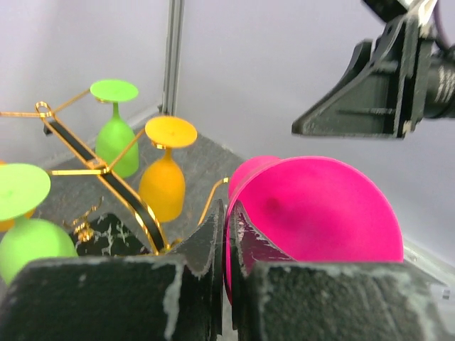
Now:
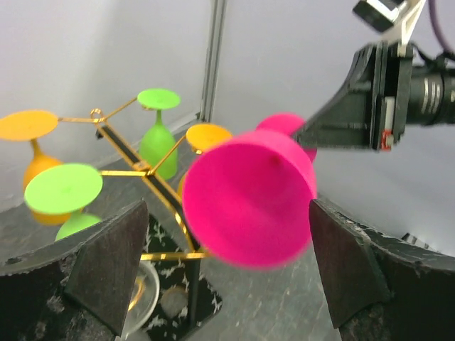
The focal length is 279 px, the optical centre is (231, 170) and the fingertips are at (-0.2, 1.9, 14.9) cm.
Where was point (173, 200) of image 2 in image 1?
[131, 199]
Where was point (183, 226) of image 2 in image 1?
[144, 226]
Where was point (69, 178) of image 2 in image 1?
[12, 180]
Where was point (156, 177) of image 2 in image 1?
[113, 176]
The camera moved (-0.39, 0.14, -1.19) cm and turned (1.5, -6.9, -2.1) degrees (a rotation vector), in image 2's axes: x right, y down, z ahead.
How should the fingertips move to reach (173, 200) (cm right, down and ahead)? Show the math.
Match in image 1: (131, 199)
Lens distortion: small
Corrected for the turn = (131, 199) rotated by (-1.5, 6.9, 2.1) degrees = (166, 202)
Shift in x = 166 − 173 = -7 px, too small to triangulate
Estimated depth ≈ 32.6 cm
Right of the camera ≈ -6.9 cm
Down from the camera ≈ 3.6 cm
Offset = (right, down, depth) − fingertips = (-6.9, 3.6, 32.6) − (-0.2, 1.9, 14.9) = (-6.7, 1.7, 17.7) cm
Would closing now pinch that exact spot? no
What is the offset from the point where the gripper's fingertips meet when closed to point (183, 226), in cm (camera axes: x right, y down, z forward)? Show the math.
Match in image 1: (144, 226)
Lens distortion: small
Corrected for the turn = (144, 226) rotated by (-1.5, 6.9, 2.1) degrees = (177, 229)
Shift in x = 177 − 183 = -6 px, too small to triangulate
Estimated depth ≈ 31.2 cm
Right of the camera = (x − centre x) × depth ÷ focal length = (183 − 231) × 31.2 ÷ 279 = -5.4 cm
Down from the camera = (y − centre y) × depth ÷ focal length = (226 − 170) × 31.2 ÷ 279 = 6.3 cm
Offset = (right, down, depth) − fingertips = (-5.4, 6.3, 31.2) − (-0.2, 1.9, 14.9) = (-5.2, 4.4, 16.3) cm
Would closing now pinch that exact spot? no
